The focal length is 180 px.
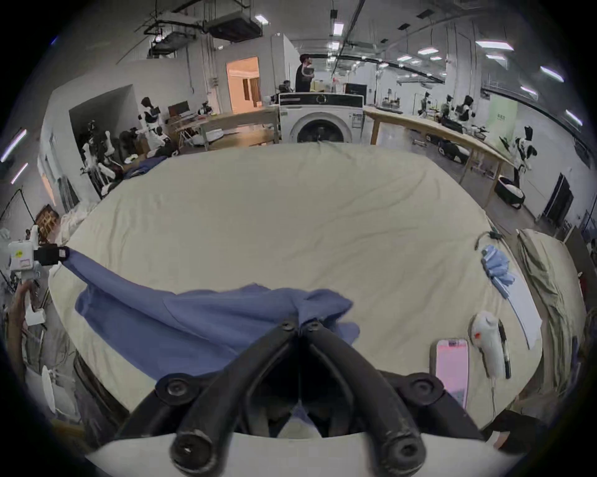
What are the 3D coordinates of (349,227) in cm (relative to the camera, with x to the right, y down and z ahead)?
(10.8, -2.4, 36.7)

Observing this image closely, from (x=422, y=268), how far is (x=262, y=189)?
444 mm

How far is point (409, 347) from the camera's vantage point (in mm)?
194

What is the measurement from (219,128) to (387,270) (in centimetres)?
166.3

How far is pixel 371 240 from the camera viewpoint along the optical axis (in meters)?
0.338

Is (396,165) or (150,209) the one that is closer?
(150,209)

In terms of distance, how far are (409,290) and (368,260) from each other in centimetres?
9.4

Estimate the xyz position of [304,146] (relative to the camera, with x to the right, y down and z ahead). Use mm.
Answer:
(30, -451, 788)

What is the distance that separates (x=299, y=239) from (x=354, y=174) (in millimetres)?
342

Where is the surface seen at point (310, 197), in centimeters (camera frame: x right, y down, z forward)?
(3.2, -10.8, 45.1)

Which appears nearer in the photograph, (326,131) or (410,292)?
(410,292)

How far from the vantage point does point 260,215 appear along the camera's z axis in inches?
15.98

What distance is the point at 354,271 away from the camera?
29.1 centimetres

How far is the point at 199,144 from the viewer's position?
121.75 inches

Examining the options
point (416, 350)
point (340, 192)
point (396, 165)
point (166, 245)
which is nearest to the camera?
point (416, 350)

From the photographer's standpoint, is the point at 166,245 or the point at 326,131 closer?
the point at 166,245

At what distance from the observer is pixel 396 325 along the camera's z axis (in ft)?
0.721

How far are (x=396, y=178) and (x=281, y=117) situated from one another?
96.5 centimetres

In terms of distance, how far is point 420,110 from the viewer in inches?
153.32

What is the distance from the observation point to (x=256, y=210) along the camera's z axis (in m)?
0.421

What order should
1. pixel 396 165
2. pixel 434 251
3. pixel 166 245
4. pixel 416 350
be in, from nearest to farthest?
pixel 416 350 → pixel 434 251 → pixel 166 245 → pixel 396 165

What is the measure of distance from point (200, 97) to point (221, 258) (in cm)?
638.3

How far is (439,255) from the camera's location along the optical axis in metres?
0.301
